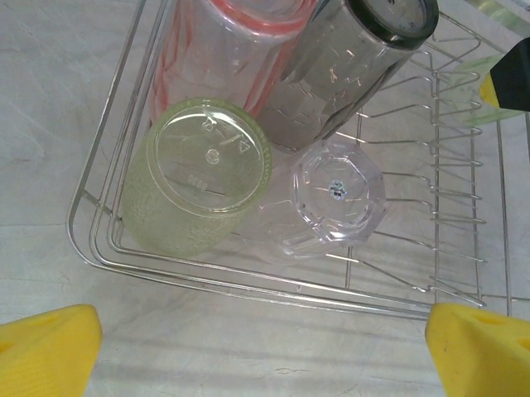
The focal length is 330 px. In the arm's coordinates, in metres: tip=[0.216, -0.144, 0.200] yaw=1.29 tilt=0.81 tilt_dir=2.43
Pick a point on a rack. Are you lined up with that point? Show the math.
Rack: at (422, 260)
Spot straight below the gripper: (168, 300)
Offset right in the picture ≈ 0.271 m
Offset up in the picture ≈ 0.037 m
Picture right, in the arm's axes = (cos(yaw), sin(yaw)) = (cos(1.29), sin(1.29)) = (0.277, 0.961)
Picture up, in the arm's axes = (-sin(yaw), cos(yaw)) = (-0.961, 0.277)
Move = offset right × picture right + offset up × picture up = 0.271 × (0.277, 0.961) + 0.037 × (-0.961, 0.277) = (0.040, 0.271) m
New position = tip + move = (0.216, -0.144) + (0.040, 0.271) = (0.256, 0.127) m
Distance to move = √(0.040² + 0.271²) = 0.274 m
Lined up (within 0.02 m)? 0.274 ≥ 0.02, so no
